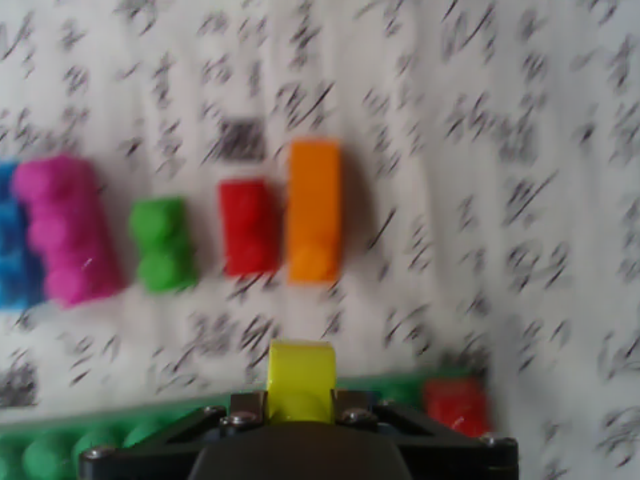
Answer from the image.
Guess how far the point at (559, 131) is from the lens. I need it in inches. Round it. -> 16 in, roughly.
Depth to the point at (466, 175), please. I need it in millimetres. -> 408 mm, roughly.
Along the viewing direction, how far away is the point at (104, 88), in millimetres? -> That's 398 mm.
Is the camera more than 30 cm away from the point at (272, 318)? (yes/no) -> yes
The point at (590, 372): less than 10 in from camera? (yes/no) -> no
